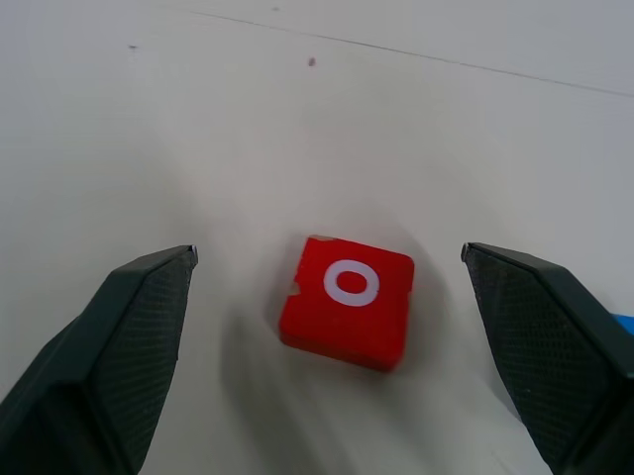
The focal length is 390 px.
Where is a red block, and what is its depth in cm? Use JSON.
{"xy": [347, 307], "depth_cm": 10.1}
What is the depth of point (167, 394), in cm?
9.1
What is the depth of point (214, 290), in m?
0.110
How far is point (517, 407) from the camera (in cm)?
7.7
